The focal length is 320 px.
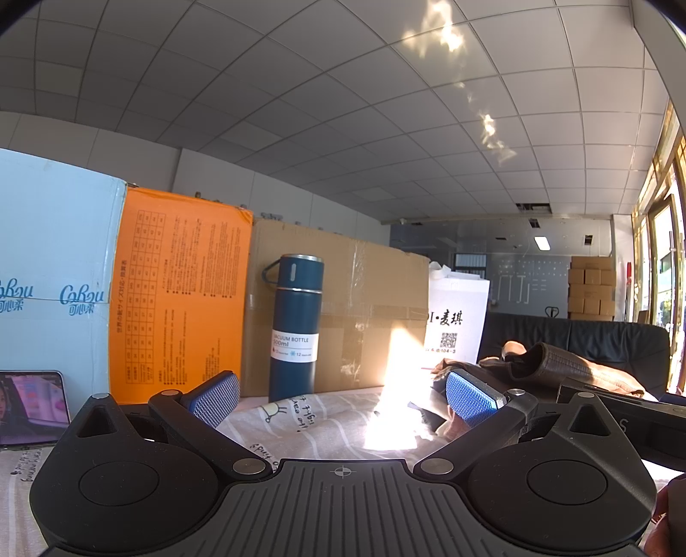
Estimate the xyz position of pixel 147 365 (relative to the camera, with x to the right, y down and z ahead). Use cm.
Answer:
(-24.0, 8.6, 33.3)

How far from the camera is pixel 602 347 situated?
1.177m

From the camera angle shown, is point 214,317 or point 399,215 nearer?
point 214,317

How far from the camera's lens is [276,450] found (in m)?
0.245

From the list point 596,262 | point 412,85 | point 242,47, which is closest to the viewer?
point 242,47

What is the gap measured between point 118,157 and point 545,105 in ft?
13.638

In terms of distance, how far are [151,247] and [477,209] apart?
16.308 feet

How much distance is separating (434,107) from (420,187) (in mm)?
1842

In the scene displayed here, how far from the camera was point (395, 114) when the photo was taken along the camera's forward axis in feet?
8.099

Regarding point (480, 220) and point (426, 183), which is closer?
point (426, 183)

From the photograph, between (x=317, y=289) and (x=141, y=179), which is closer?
(x=317, y=289)

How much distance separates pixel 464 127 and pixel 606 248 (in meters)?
3.375

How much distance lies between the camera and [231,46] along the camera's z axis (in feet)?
5.298

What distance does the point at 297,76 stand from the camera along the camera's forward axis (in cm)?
201.5

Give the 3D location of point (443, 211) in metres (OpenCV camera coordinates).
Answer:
(1.621, -1.359, 4.955)

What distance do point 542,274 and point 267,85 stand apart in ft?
16.214

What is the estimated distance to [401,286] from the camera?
61.1 centimetres

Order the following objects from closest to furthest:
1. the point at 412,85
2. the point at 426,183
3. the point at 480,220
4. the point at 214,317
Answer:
the point at 214,317 → the point at 412,85 → the point at 426,183 → the point at 480,220

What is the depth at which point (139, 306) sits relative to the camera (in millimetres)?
328

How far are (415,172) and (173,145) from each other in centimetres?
294.9

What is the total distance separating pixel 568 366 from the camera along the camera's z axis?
256 millimetres

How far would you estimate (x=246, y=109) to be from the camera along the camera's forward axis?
2.484 m

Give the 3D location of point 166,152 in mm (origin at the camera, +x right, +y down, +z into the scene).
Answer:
(-2104, -1682, 3097)
